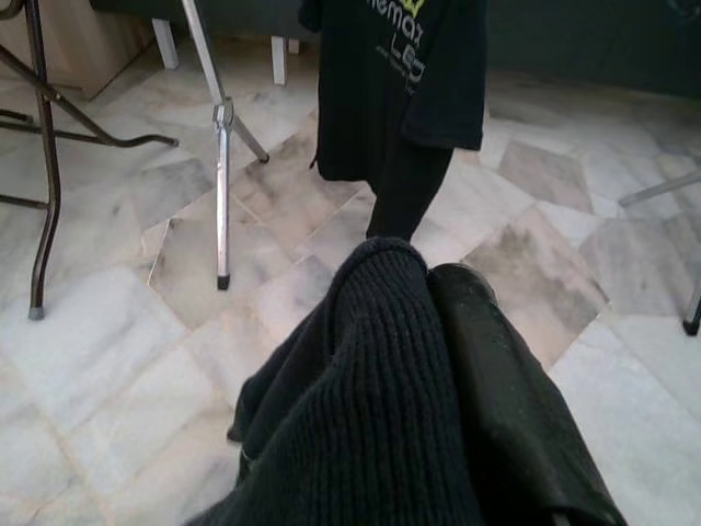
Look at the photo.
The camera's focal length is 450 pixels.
Prompt: Is it the case that point (525,352) lies farther from the camera than point (659,364)? True or false?
Response: False.

Prompt: Estimate the distance from the camera to point (177,506). Roughly is fine.
Response: 709 mm.

Prompt: Can you tell me which is farther away, point (564,182) or point (121,252)?
Response: Point (564,182).

Prompt: What's the depth to point (147,158)? Roughly is fine.
Response: 1229 mm.

